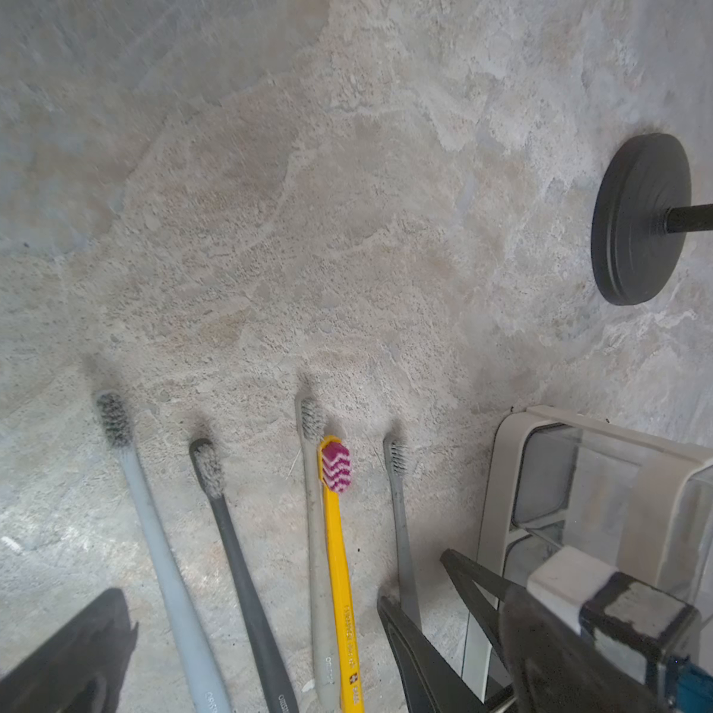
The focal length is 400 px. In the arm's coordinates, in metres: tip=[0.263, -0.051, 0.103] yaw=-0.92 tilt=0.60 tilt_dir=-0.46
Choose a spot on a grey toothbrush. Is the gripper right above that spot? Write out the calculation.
Grey toothbrush: pixel (205, 458)
Spot straight below the gripper: (219, 473)
Offset right in the picture ≈ -0.005 m
Offset up in the picture ≈ 0.006 m
Picture right, in the arm's axes = (cos(yaw), sin(yaw)) = (cos(-0.92), sin(-0.92)) = (0.606, -0.796)
Picture up, in the arm's axes = (-sin(yaw), cos(yaw)) = (0.796, 0.606)
Move = offset right × picture right + offset up × picture up = -0.005 × (0.606, -0.796) + 0.006 × (0.796, 0.606) = (0.002, 0.008) m
Target = tip + move = (0.263, -0.051) + (0.002, 0.008) = (0.265, -0.043) m
Distance to move = √(0.002² + 0.008²) = 0.008 m
Lined up (within 0.02 m)? 0.008 < 0.02, so yes
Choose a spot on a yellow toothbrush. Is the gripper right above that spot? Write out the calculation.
Yellow toothbrush: pixel (331, 451)
Spot straight below the gripper: (219, 473)
Offset right in the picture ≈ 0.054 m
Offset up in the picture ≈ -0.003 m
Picture right, in the arm's axes = (cos(yaw), sin(yaw)) = (cos(-0.92), sin(-0.92)) = (0.606, -0.796)
Picture up, in the arm's axes = (-sin(yaw), cos(yaw)) = (0.796, 0.606)
Move = offset right × picture right + offset up × picture up = 0.054 × (0.606, -0.796) + (-0.003) × (0.796, 0.606) = (0.030, -0.045) m
Target = tip + move = (0.263, -0.051) + (0.030, -0.045) = (0.293, -0.096) m
Distance to move = √(0.030² + (-0.045)²) = 0.054 m
Lined up (within 0.02 m)? 0.054 ≥ 0.02, so no
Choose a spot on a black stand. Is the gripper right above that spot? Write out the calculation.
Black stand: pixel (644, 218)
Spot straight below the gripper: (219, 473)
Offset right in the picture ≈ 0.305 m
Offset up in the picture ≈ 0.108 m
Picture right, in the arm's axes = (cos(yaw), sin(yaw)) = (cos(-0.92), sin(-0.92)) = (0.606, -0.796)
Picture up, in the arm's axes = (-sin(yaw), cos(yaw)) = (0.796, 0.606)
Move = offset right × picture right + offset up × picture up = 0.305 × (0.606, -0.796) + 0.108 × (0.796, 0.606) = (0.271, -0.177) m
Target = tip + move = (0.263, -0.051) + (0.271, -0.177) = (0.534, -0.228) m
Distance to move = √(0.271² + (-0.177)²) = 0.324 m
Lined up (within 0.02 m)? 0.324 ≥ 0.02, so no
